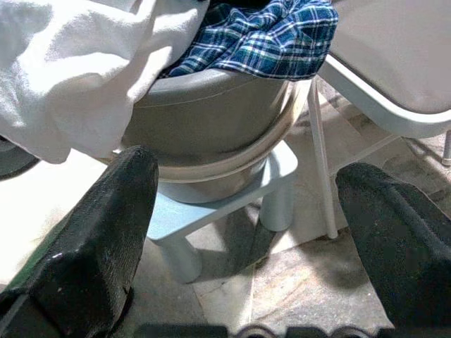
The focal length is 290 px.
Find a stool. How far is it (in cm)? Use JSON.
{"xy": [174, 220], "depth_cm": 47.0}
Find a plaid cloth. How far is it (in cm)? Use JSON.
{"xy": [280, 40], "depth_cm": 19.8}
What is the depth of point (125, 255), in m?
0.073
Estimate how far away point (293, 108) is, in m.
0.352
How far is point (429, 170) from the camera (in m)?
0.798
